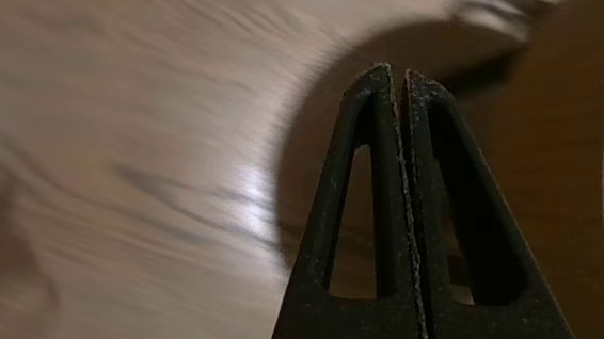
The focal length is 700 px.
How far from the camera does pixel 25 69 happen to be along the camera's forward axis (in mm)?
812

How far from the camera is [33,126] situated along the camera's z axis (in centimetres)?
81.4

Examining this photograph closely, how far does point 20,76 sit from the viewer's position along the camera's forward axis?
81.3 centimetres

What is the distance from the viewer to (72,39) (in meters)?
0.813
